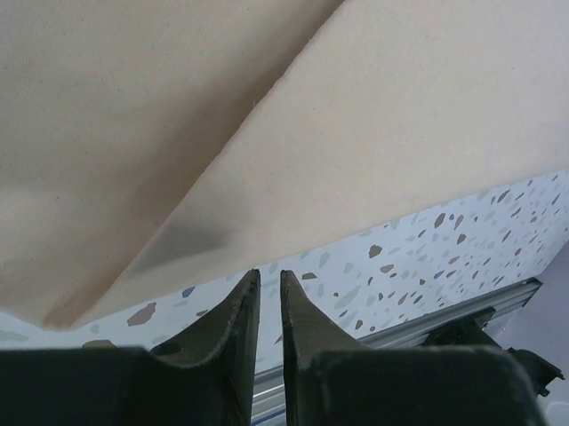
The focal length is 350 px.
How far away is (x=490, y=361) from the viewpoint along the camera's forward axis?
0.108 ft

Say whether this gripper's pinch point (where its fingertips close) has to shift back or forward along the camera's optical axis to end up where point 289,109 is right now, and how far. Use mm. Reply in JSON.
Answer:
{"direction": "forward", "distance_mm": 30}

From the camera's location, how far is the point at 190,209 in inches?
7.34

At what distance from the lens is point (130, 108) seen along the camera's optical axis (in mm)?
149

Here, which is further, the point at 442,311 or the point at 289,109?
the point at 442,311

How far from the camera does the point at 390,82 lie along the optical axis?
0.201 meters

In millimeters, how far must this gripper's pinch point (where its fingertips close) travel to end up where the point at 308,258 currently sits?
131

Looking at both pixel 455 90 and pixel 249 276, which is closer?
pixel 249 276

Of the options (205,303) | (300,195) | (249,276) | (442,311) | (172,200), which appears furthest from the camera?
(442,311)

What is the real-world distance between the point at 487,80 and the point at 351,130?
0.118 meters

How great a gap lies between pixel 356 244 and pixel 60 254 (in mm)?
215

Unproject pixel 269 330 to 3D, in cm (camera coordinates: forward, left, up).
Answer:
(30.8, 1.8, -10.2)

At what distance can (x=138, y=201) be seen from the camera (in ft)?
0.575

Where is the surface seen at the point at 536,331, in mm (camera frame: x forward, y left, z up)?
(780, -561, -263)

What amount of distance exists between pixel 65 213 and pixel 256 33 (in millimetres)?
122

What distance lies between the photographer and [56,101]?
134 mm

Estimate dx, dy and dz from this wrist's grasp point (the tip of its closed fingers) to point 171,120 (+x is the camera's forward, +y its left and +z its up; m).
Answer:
(0.012, 0.047, 0.069)

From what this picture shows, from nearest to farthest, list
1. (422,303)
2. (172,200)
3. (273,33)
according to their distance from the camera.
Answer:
1. (273,33)
2. (172,200)
3. (422,303)

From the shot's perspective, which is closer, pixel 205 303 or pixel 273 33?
pixel 273 33

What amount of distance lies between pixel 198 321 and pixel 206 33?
120 mm

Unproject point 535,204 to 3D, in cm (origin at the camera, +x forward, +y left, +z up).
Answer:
(47.5, -34.0, 1.6)

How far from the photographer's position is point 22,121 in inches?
5.19

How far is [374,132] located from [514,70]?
0.433ft

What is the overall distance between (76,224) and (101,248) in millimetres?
20

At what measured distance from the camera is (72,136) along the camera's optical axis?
5.64 inches

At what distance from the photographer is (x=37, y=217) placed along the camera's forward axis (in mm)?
155

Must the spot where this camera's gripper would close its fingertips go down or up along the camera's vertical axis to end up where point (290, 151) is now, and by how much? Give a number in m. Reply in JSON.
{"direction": "up", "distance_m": 0.060}
